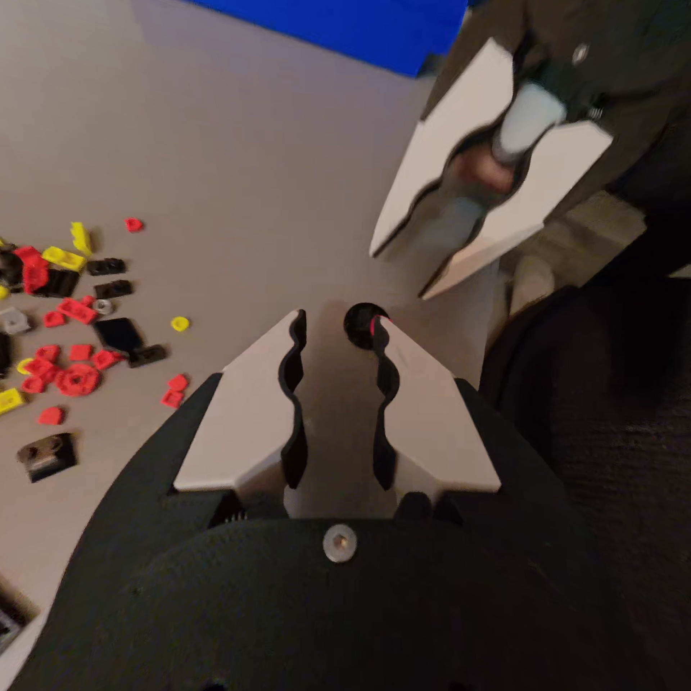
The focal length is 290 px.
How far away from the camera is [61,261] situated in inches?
6.06

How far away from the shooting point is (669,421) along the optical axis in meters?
0.126

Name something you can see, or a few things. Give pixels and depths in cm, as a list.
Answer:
- plate (364, 326): 18.4 cm
- blue sheet (355, 30): 25.7 cm

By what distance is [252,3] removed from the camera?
9.73 inches

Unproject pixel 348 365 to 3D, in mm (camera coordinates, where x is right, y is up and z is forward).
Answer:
(2, -12, 178)

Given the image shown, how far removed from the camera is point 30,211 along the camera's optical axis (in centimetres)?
16.4

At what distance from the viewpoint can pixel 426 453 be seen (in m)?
0.070

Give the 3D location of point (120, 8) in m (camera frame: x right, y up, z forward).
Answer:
(-0.179, 0.268, 0.231)

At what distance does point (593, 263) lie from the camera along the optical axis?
135.0cm

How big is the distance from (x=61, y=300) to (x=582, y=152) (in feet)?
0.863

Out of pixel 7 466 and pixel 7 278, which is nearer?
pixel 7 466

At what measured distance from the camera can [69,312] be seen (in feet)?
0.485

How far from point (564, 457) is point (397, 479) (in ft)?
0.405

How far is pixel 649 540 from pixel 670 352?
94 millimetres

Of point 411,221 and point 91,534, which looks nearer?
point 91,534

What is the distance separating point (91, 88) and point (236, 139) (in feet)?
0.325

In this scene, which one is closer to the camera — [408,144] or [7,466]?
[7,466]

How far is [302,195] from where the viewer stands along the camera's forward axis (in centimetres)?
21.3
